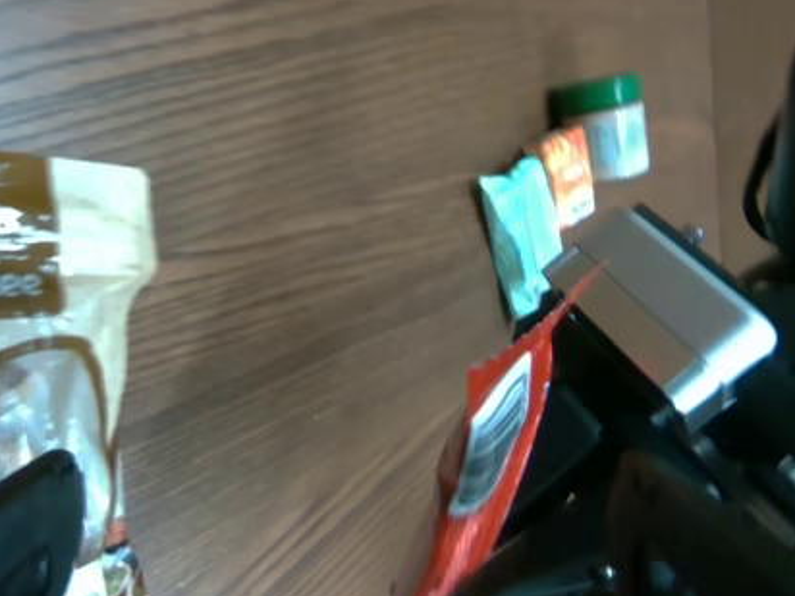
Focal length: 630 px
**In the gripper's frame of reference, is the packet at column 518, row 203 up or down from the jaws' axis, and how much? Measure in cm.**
9.5 down

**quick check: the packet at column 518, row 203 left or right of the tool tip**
right

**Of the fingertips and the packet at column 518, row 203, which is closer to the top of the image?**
the packet at column 518, row 203

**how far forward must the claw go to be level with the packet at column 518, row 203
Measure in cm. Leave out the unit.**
37.0

